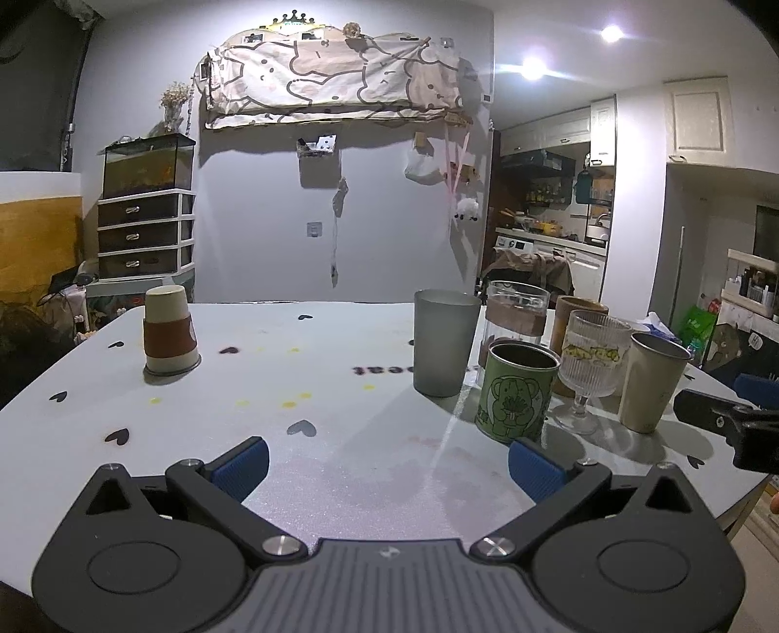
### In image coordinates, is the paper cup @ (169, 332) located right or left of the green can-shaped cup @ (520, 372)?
left

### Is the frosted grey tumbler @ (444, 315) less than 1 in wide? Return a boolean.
false

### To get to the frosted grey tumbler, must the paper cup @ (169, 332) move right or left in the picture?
right

